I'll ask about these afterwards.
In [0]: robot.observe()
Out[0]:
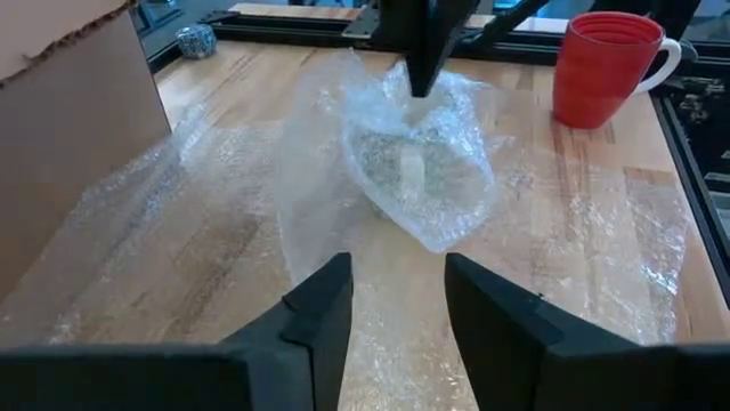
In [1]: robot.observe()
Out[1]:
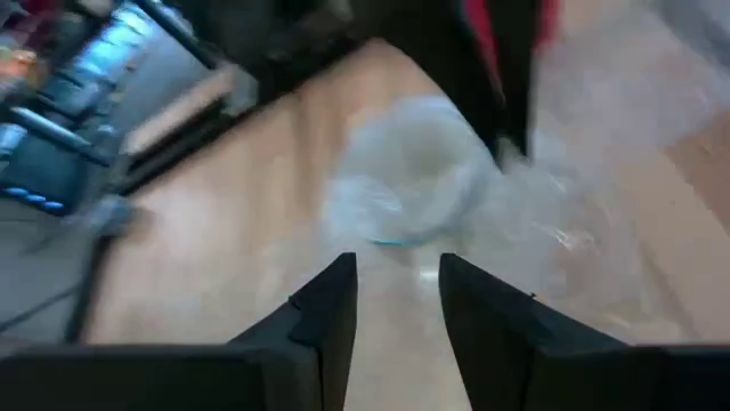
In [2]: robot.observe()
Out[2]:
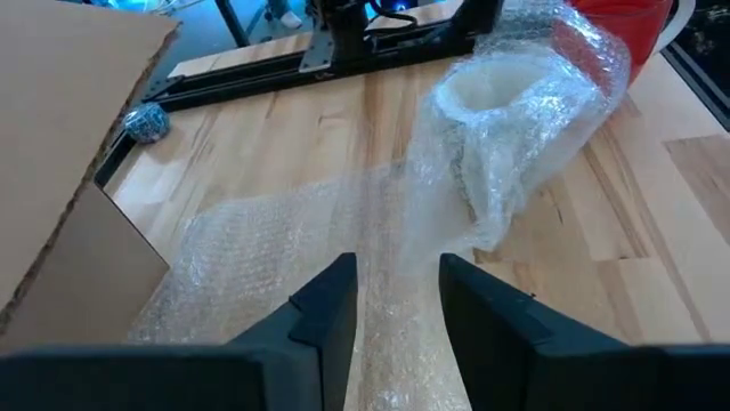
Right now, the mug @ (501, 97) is 23.5 centimeters from the gripper tips.
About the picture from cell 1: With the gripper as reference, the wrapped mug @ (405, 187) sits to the right.
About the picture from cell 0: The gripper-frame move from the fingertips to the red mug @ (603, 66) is 22.7 centimeters to the right, 6.4 centimeters up and 30.0 centimeters forward.
